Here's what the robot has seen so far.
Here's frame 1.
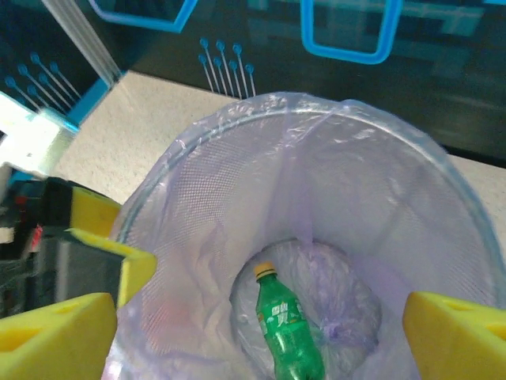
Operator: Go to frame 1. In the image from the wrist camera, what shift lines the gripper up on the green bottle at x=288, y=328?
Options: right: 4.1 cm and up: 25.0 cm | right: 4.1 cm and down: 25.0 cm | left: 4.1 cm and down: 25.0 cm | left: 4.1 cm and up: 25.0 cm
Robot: right: 4.1 cm and down: 25.0 cm
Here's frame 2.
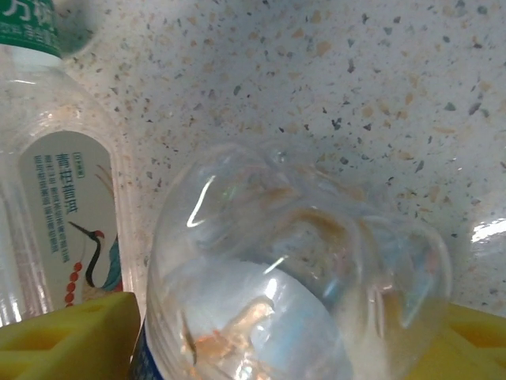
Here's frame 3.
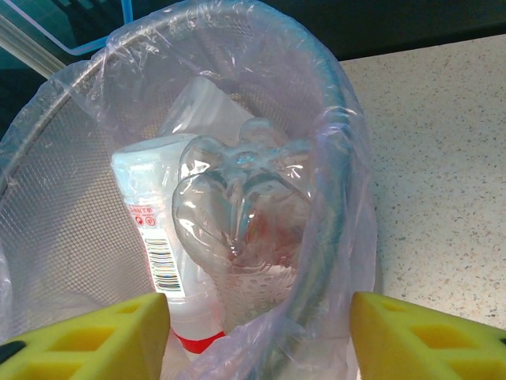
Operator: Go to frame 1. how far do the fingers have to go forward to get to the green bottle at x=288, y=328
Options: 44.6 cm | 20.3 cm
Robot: 20.3 cm
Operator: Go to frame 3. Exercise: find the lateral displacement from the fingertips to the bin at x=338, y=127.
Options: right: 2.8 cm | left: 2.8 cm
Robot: right: 2.8 cm
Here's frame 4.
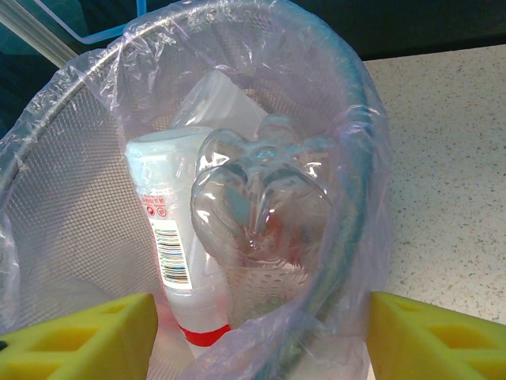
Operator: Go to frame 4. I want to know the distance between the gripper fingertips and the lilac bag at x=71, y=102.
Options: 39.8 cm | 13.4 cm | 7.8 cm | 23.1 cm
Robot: 23.1 cm
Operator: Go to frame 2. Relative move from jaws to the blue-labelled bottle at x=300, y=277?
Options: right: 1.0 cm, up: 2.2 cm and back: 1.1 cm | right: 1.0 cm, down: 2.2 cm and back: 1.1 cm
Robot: right: 1.0 cm, up: 2.2 cm and back: 1.1 cm
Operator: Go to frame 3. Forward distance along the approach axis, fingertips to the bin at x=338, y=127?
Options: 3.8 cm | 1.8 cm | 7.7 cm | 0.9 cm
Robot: 3.8 cm
